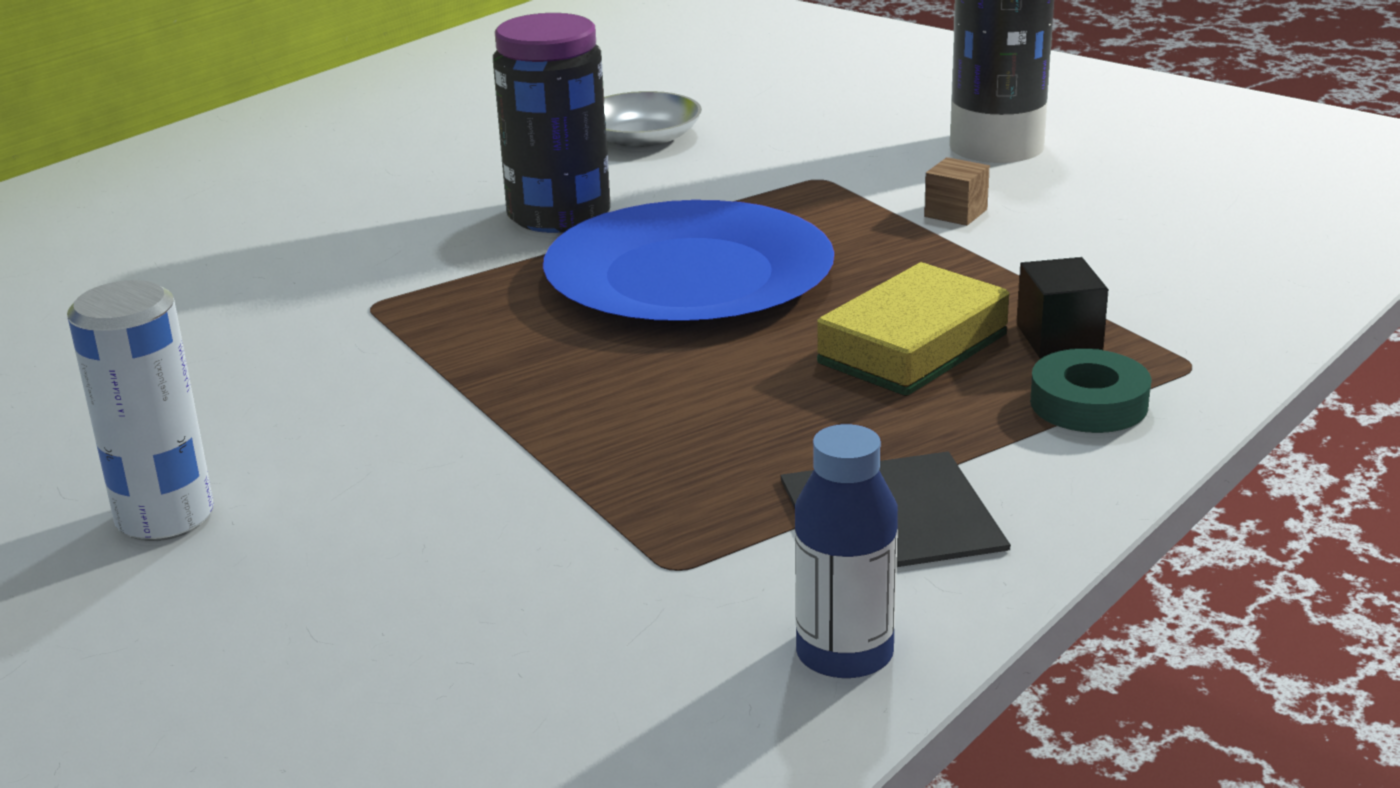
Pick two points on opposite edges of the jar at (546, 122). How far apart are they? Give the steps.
True size: about 7.6 cm
Opposite edges: (499, 126), (605, 119)
Size in pixels = sqrt((605 - 499)^2 + (126 - 119)^2) = 106 px
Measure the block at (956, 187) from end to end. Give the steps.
True size: about 4.7 cm
Opposite edges: (954, 222), (958, 159)
Size in pixels = sqrt((958 - 954)^2 + (222 - 159)^2) = 63 px
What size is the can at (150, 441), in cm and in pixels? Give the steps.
True size: about 14.0 cm
Opposite edges: (114, 282), (172, 538)
Size in pixels = sqrt((172 - 114)^2 + (538 - 282)^2) = 262 px
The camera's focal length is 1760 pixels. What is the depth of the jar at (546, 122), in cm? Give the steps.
Distance from the camera = focal length * true size / size in pixels = 1760 * 7.6 / 106 = 126.2 cm
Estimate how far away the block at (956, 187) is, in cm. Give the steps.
Distance from the camera = focal length * true size / size in pixels = 1760 * 4.7 / 63 = 131.3 cm
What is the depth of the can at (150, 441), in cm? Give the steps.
Distance from the camera = focal length * true size / size in pixels = 1760 * 14.0 / 262 = 94.0 cm
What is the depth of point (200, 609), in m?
0.893
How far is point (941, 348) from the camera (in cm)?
107.3
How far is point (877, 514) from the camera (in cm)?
79.2
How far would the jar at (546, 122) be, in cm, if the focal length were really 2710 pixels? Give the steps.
Distance from the camera = focal length * true size / size in pixels = 2710 * 7.6 / 106 = 194.3 cm
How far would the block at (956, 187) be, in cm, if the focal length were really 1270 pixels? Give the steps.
Distance from the camera = focal length * true size / size in pixels = 1270 * 4.7 / 63 = 94.7 cm
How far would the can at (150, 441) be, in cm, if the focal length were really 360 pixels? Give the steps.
Distance from the camera = focal length * true size / size in pixels = 360 * 14.0 / 262 = 19.2 cm
